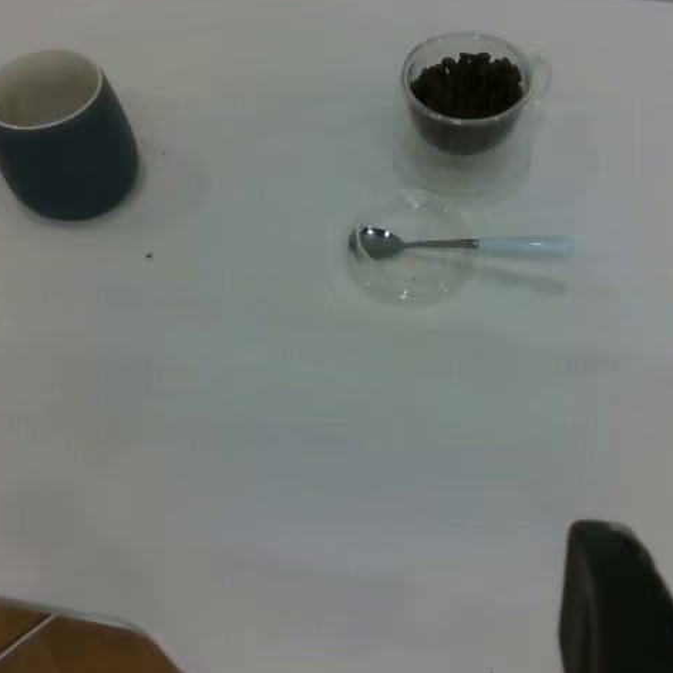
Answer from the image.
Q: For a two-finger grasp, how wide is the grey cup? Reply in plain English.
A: I'd say 9 cm.
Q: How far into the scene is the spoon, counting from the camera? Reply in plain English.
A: Somewhere near 58 cm.
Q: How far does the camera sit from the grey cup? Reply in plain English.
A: Looks like 54 cm.
